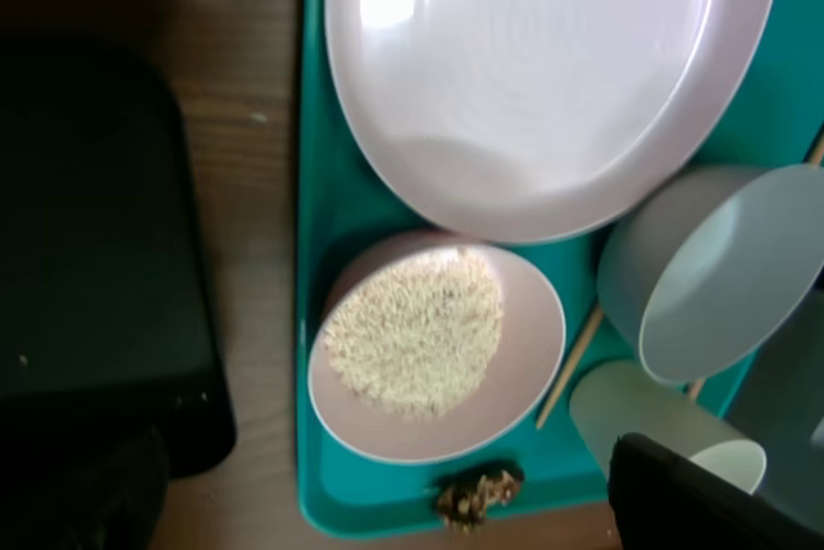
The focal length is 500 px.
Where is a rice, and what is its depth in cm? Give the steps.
Position in the image: (414, 327)
Edges: (341, 378), (500, 298)
Size in pixels = sqrt((500 - 341)^2 + (378 - 298)^2) = 178 px
Physical size: about 9.2 cm
Distance from the camera = focal length * physical size / size in pixels = 500 * 9.2 / 178 = 25.8 cm
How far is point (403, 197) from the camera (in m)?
0.208
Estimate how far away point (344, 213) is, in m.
0.228
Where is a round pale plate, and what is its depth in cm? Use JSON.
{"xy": [530, 106], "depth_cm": 22.2}
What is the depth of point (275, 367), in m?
0.263
